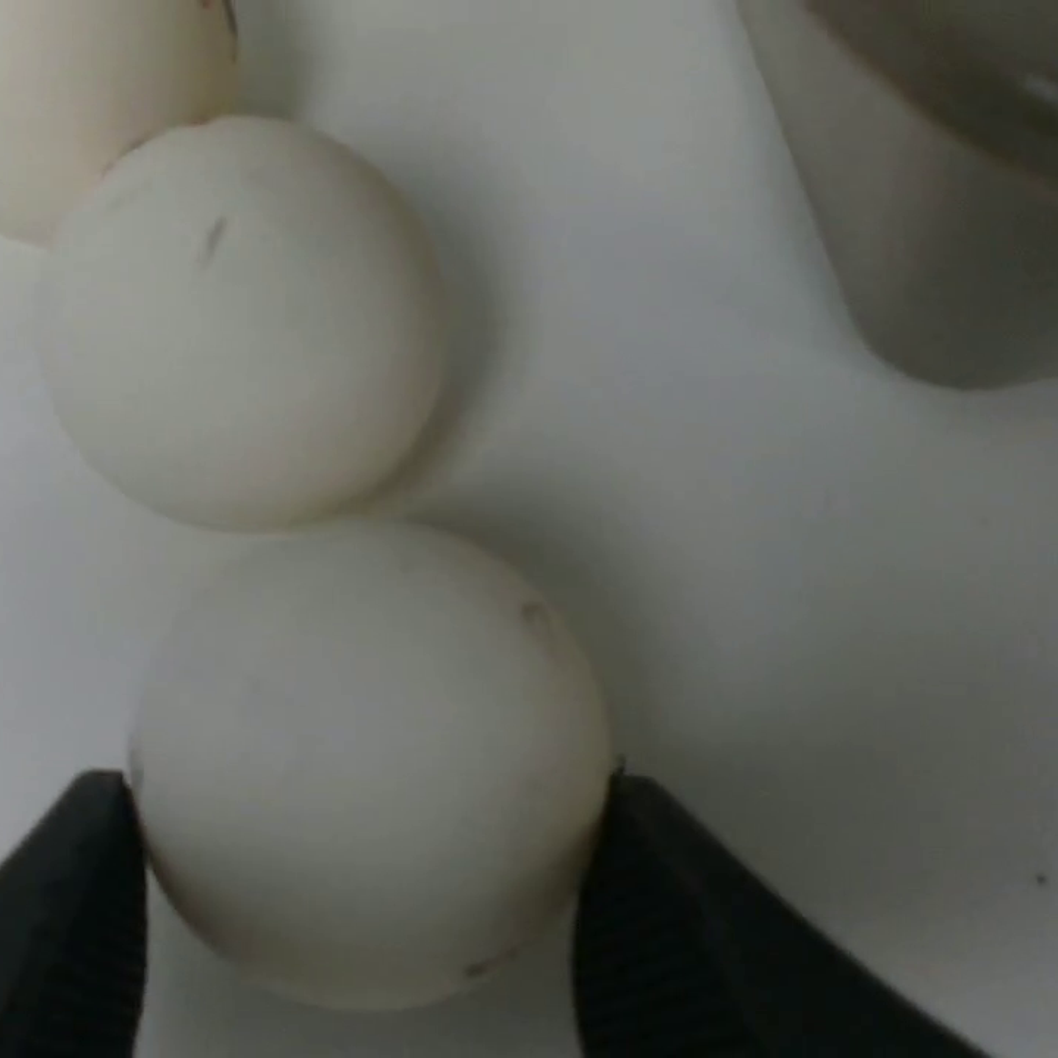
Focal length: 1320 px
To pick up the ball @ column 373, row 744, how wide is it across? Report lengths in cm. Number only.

3.9

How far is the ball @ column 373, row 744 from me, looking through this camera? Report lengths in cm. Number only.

9.7

